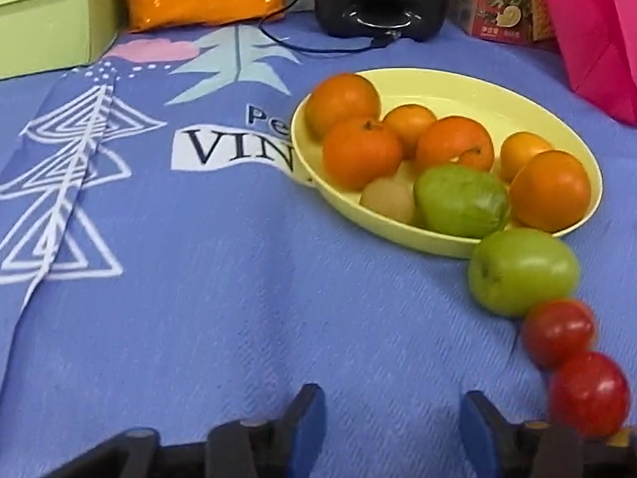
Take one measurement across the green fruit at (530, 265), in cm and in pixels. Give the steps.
True span ~ 4.7 cm
Edges: (469, 290), (571, 249)
Apparent span = sqrt((571 - 469)**2 + (290 - 249)**2) = 110 px
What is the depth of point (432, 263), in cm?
22.8
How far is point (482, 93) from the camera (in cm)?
34.8
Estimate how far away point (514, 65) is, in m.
0.42
